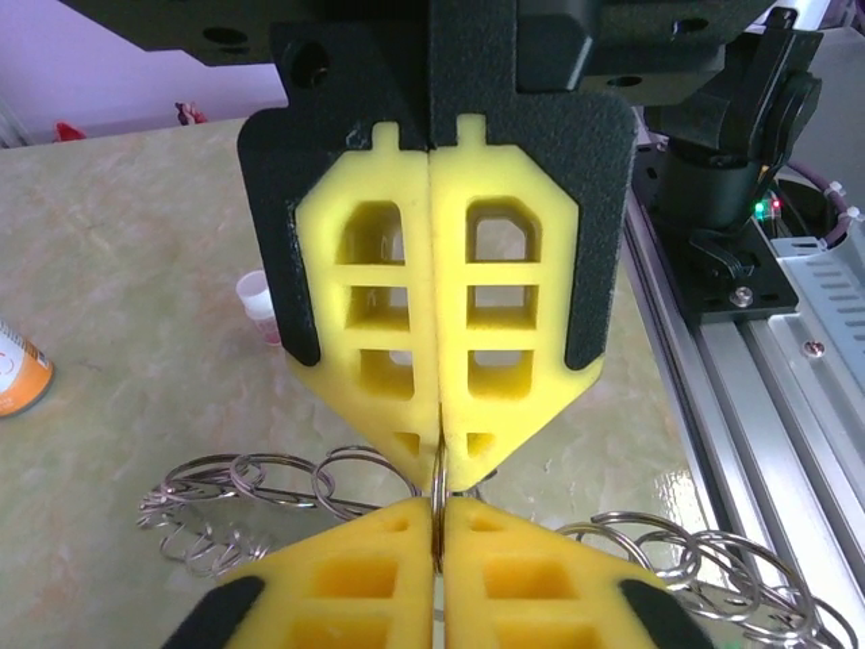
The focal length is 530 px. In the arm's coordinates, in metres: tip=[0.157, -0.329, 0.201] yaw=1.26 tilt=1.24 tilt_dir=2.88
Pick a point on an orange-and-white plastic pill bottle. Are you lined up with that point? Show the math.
Orange-and-white plastic pill bottle: pixel (16, 372)
Where the gripper would land if lowered vertically: (438, 490)
Gap right in the image ≈ -0.315 m
Gap up in the image ≈ 0.168 m
Image right, in the arm's axes = (cos(yaw), sin(yaw)) = (cos(1.26), sin(1.26)) = (0.306, 0.952)
Image up, in the arm's axes = (-sin(yaw), cos(yaw)) = (-0.952, 0.306)
Move = gap right · image right + gap up · image up = -0.315 · (0.306, 0.952) + 0.168 · (-0.952, 0.306) = (-0.256, -0.248) m
Target = tip + move = (0.157, -0.329) + (-0.256, -0.248) = (-0.099, -0.577) m
Distance to move = √((-0.256)² + (-0.248)²) = 0.356 m
Lined up (within 0.02 m)? 0.356 ≥ 0.02, so no
